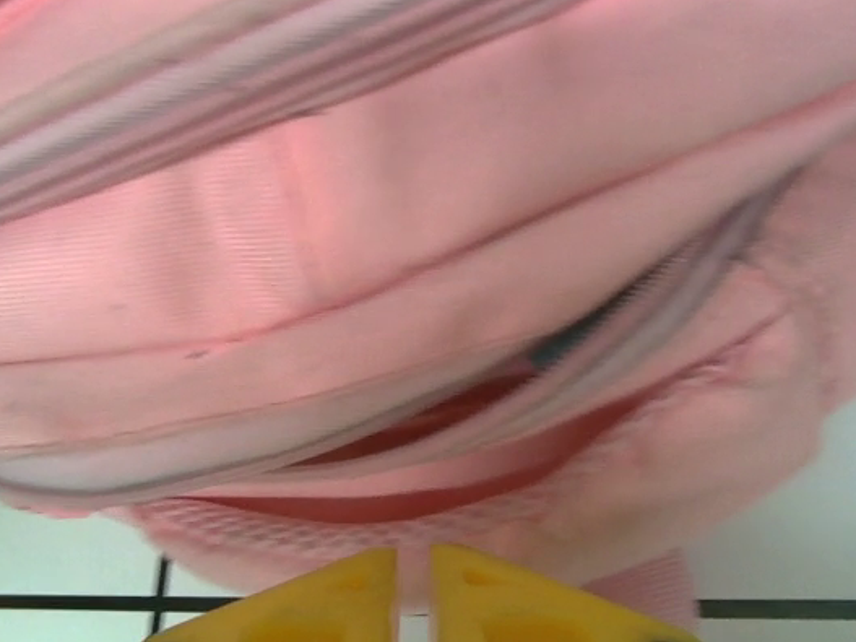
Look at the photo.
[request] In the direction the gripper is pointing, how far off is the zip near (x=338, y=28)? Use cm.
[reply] 2.1
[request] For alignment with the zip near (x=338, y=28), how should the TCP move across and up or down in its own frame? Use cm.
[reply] left by 1.0, up by 7.2
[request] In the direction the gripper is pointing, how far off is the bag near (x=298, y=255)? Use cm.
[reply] 2.0
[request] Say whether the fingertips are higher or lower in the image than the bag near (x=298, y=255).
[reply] Lower.
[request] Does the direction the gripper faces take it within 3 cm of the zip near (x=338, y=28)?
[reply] No.
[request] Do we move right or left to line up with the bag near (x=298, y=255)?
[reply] left
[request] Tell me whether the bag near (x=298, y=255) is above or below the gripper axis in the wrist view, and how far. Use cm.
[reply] up by 4.2
